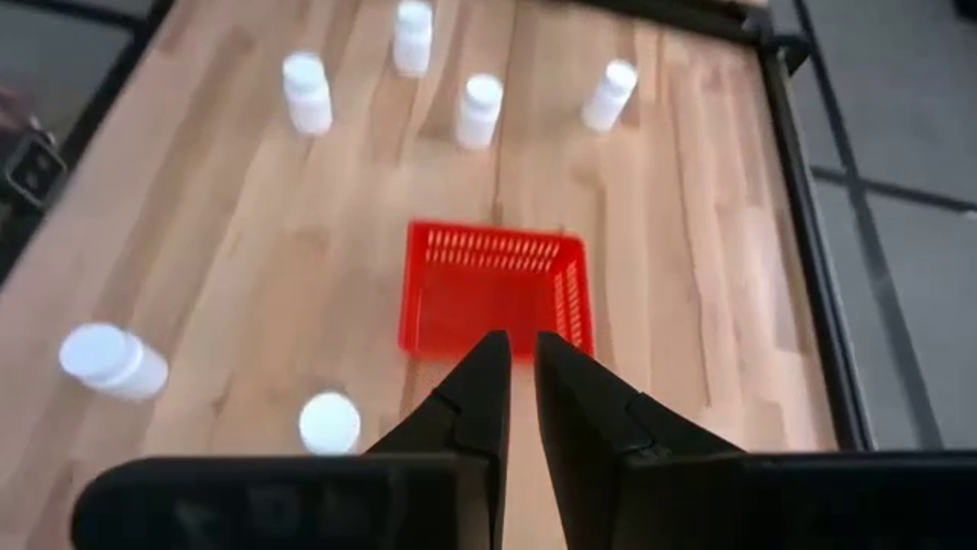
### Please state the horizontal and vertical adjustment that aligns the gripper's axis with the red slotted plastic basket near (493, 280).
Left: 0.005 metres / down: 0.115 metres

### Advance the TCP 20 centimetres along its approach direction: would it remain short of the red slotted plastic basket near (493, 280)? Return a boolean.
True

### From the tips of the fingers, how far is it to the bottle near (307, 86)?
0.420 metres

